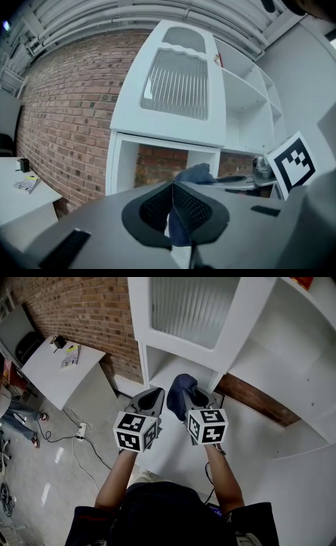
How far off is the cloth @ (x=194, y=174) from whoever took this picture (cm)? Reply in plain English.

The cloth @ (x=194, y=174) appears at a camera distance of 15.2 centimeters.

Looking at this photo, what's the depth of the spot at pixel (x=123, y=198) (cm)? Reply in plain English.

The camera is separated from the spot at pixel (x=123, y=198) by 6.1 centimeters.

Need depth of the spot at pixel (x=103, y=137) from the camera. (Unit: cm) Reply in plain English.

From the lens, the spot at pixel (x=103, y=137) is about 47.1 centimeters away.

Distance, the spot at pixel (x=124, y=162) to the cloth @ (x=194, y=174) (cm)? Reply in plain English.

The distance of the spot at pixel (x=124, y=162) from the cloth @ (x=194, y=174) is about 19.2 centimeters.

Which has the larger distance to the camera, the spot at pixel (x=124, y=162) or the spot at pixel (x=151, y=111)? Reply in plain English.

Of the spot at pixel (x=124, y=162) and the spot at pixel (x=151, y=111), the camera is farther from the spot at pixel (x=124, y=162).

What's the length of the vector from the spot at pixel (x=103, y=137) to the spot at pixel (x=106, y=174) (cm)? Reply in plain English.

The distance from the spot at pixel (x=103, y=137) to the spot at pixel (x=106, y=174) is 38.5 centimeters.

Where along the depth axis is the spot at pixel (x=183, y=62), counting from the camera (cm)? Reply in plain English.

Seen from the camera, the spot at pixel (x=183, y=62) lies at a depth of 24.4 centimeters.

